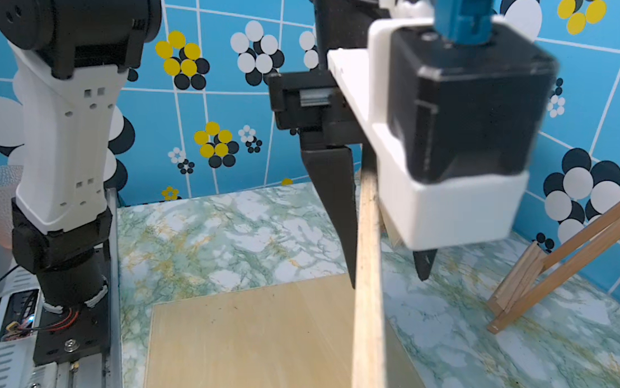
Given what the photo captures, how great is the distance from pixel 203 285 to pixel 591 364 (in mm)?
554

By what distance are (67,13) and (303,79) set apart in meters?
0.203

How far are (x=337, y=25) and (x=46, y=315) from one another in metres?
0.494

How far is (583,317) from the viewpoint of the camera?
1.760ft

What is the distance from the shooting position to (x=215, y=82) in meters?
0.777

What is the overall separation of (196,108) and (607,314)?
2.666ft

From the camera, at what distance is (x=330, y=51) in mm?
176

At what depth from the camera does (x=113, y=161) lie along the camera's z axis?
2.508 ft

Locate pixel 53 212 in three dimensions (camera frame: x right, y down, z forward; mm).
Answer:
(-254, 19, 411)

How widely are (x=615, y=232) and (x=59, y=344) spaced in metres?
0.627

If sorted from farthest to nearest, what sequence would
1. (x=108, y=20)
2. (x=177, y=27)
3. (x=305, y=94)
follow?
(x=177, y=27), (x=108, y=20), (x=305, y=94)

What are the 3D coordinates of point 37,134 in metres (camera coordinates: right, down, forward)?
(-0.235, -0.046, 0.365)

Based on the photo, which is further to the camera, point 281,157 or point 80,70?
point 281,157

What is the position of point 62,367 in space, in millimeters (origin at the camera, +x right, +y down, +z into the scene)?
(-266, 178, 431)

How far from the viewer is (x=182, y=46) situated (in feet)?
2.406

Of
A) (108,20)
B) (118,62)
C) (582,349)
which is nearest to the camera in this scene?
(108,20)

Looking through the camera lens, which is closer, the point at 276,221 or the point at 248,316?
the point at 248,316

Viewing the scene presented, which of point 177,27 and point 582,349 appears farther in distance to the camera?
point 177,27

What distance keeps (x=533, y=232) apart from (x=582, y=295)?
0.162 metres

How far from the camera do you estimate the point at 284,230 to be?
2.272 ft

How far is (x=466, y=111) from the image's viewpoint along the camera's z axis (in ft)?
0.235

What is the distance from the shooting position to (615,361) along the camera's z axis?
0.463 meters

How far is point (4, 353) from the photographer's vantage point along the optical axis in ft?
1.453
